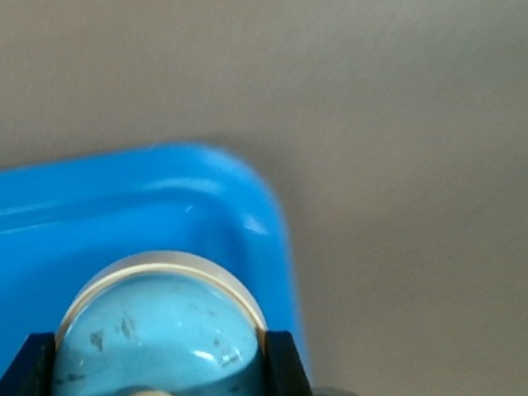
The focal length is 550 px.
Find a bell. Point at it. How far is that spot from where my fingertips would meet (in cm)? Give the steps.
Where the fingertips would meet: at (158, 355), depth ≈ 16.4 cm
Bell: at (158, 382), depth ≈ 13.0 cm
Forward = object depth - fingertip depth = 13.0 - 16.4 = -3.4 cm
Right of the fingertips ≈ 0.2 cm
Down from the fingertips ≈ -0.6 cm
Total distance = √(forward² + right² + down²) = √((-3.4)² + 0.2² + (-0.6)²) = 3.5 cm
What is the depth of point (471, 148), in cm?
21.5
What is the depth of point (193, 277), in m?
0.15
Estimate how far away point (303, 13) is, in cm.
20.6
